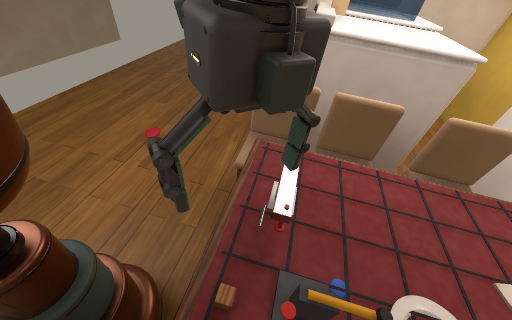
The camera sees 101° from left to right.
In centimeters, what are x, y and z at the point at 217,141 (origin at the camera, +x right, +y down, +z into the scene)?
(-43.0, -20.6, 237.3)

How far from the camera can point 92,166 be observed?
190.3 cm

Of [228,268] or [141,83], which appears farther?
[141,83]

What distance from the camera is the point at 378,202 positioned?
97.9 centimetres

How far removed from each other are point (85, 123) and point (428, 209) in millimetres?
3043

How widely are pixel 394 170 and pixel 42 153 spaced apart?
3.389 meters

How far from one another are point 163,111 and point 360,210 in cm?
252.4

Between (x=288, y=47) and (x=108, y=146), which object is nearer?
(x=288, y=47)

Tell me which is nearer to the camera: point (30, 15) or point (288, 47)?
point (288, 47)

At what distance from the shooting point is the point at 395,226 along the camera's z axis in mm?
892

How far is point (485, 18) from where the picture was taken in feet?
9.245

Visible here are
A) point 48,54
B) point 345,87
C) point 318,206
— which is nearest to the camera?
point 318,206

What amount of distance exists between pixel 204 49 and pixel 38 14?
4654 millimetres

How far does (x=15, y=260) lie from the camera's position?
0.533m

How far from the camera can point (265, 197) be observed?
3.022ft

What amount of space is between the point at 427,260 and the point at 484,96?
3.330 metres

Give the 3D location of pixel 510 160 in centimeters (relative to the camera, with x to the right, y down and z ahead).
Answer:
(198.1, 0.4, 165.6)

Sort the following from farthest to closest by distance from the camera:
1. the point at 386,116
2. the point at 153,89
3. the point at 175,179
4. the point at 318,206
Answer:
the point at 153,89
the point at 386,116
the point at 318,206
the point at 175,179

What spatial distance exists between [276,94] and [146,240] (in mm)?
1669

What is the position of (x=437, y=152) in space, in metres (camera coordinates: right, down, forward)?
(1.213, -0.050, 1.421)

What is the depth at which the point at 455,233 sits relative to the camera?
904mm

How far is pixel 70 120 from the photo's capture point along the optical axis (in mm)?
2330

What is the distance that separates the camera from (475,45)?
301.4 cm
